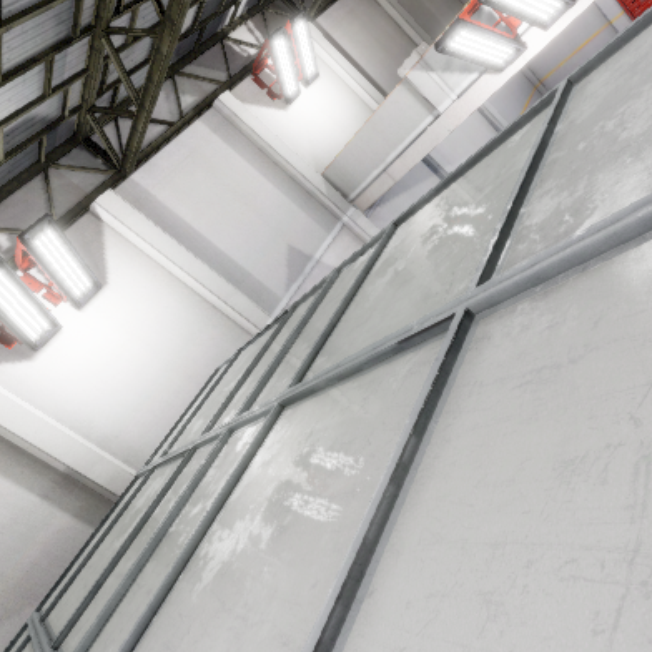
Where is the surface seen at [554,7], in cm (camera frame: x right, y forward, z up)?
(361, 806, 497)

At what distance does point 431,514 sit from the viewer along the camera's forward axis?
144 cm

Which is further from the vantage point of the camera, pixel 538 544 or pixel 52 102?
pixel 52 102

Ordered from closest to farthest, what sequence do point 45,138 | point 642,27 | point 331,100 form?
point 642,27 < point 45,138 < point 331,100

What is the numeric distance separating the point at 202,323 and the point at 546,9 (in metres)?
8.15

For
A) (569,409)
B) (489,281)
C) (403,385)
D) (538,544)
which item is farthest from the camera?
(403,385)

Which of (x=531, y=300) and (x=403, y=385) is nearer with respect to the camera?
(x=531, y=300)

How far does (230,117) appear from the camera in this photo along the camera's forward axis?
12.7m

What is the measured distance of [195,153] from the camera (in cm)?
1216

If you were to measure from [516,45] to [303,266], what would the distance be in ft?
20.6

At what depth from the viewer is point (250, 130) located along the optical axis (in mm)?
12823

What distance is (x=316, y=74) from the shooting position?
14544 millimetres

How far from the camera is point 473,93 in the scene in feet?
32.6

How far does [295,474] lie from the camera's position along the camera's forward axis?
2.57 meters

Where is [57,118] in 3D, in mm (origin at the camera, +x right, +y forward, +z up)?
(-4562, 9965, 3580)

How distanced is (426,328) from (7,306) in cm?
837

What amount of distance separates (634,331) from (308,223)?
1208 centimetres

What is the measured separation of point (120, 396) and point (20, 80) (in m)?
5.05

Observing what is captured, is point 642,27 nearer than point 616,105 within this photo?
No

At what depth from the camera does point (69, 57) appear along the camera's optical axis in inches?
347

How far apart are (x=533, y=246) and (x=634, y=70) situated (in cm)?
118

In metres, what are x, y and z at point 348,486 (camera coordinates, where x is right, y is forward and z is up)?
(0.10, 2.00, -0.61)

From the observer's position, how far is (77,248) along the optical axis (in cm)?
1035
